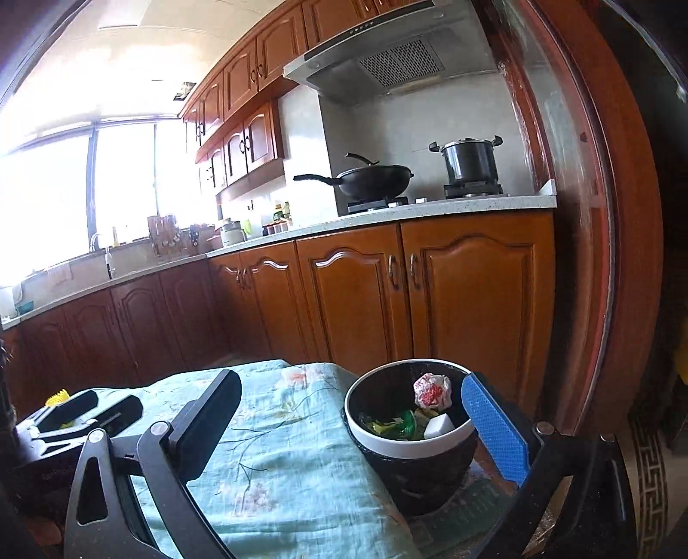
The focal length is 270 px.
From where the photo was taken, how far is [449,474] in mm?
262

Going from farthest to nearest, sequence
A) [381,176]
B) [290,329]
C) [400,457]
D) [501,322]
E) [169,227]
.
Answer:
[169,227], [290,329], [381,176], [501,322], [400,457]

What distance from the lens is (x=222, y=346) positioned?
5.092ft

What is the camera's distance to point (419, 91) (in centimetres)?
98.6

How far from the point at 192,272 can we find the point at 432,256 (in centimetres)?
135.8

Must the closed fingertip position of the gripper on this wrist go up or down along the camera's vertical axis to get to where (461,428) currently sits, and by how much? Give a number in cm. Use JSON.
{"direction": "down", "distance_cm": 10.8}

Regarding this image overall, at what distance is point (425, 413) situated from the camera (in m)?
0.368

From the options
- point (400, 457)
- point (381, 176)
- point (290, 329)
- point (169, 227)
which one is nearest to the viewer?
point (400, 457)

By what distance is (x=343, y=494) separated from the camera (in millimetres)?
209

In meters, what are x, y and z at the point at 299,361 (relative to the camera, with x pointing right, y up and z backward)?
(-0.223, -0.301, -1.166)

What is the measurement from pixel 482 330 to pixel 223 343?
1.505 meters

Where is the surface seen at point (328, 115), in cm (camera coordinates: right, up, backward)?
(-10.3, 88.9, -108.8)

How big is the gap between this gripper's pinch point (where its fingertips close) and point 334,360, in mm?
935

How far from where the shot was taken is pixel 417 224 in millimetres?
680

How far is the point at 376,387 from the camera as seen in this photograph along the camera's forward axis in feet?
1.310

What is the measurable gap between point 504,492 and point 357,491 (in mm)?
320

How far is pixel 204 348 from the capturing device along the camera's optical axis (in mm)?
1451

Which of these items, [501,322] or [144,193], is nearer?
[501,322]

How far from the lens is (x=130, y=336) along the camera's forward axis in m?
1.066

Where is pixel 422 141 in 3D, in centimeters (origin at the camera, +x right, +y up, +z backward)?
(34.7, 72.7, -107.0)

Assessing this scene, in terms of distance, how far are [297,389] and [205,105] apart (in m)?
2.076

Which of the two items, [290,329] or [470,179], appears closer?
[470,179]

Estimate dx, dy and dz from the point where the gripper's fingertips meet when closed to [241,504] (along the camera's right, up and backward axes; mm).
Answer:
(-115, -184, -68)

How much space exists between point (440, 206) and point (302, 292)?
2.041 ft

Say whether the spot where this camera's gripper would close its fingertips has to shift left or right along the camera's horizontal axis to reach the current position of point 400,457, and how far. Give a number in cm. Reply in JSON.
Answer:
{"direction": "right", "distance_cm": 5.6}

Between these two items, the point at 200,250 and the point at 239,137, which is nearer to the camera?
the point at 239,137

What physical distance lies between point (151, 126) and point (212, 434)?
2611 mm
